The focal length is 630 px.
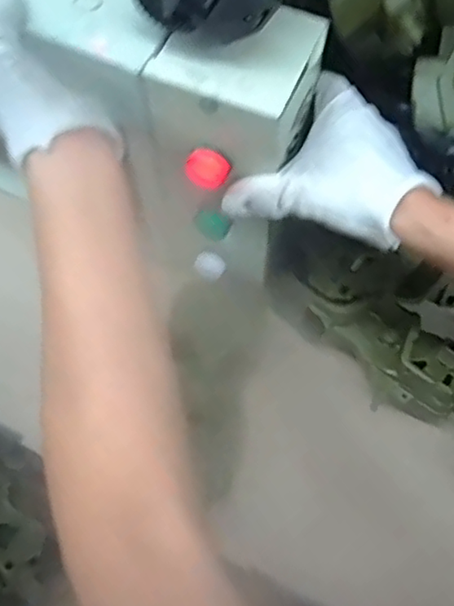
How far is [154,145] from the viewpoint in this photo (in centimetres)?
43.0

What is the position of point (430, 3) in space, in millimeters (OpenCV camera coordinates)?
(147, -215, 421)

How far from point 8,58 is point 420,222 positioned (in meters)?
0.26

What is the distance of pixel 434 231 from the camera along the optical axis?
35.4 centimetres

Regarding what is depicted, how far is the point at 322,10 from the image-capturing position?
0.36m

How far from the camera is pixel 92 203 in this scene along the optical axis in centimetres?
34.7

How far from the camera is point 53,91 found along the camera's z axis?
0.36m

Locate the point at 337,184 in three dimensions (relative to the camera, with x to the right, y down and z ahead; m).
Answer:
(0.068, -0.073, 0.375)

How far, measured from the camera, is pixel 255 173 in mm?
400

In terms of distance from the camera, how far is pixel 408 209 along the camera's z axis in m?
0.36

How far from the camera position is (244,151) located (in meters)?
0.38

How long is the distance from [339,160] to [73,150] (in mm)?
158

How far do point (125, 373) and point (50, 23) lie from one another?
21.4cm

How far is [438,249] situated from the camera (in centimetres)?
35.6

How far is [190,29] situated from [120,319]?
174 millimetres

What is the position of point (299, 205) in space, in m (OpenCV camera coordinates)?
(0.046, -0.063, 0.390)
